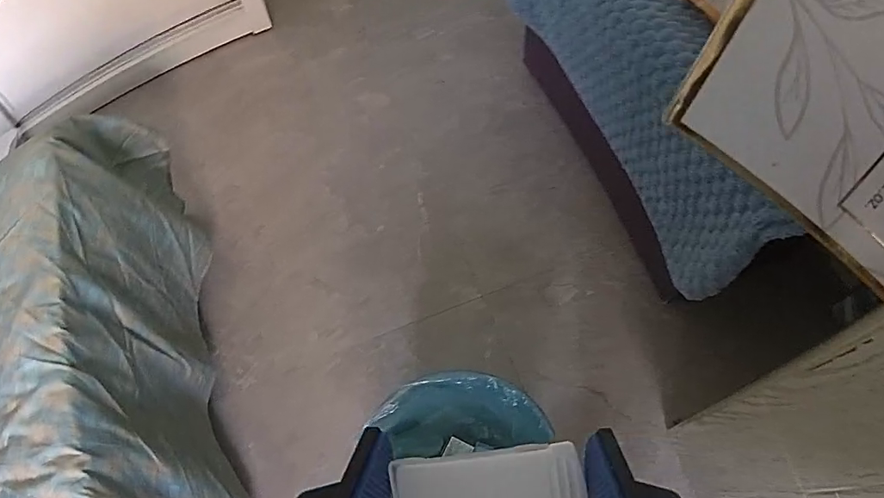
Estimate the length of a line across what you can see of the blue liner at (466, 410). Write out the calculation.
Real size ≈ 19.3 cm
Edge pixels: (367, 423), (534, 402)
Size in the image = √((534 - 367)² + (423 - 402)²) = 168 px
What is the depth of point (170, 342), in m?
0.694
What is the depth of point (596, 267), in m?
0.957
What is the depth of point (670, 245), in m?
0.731
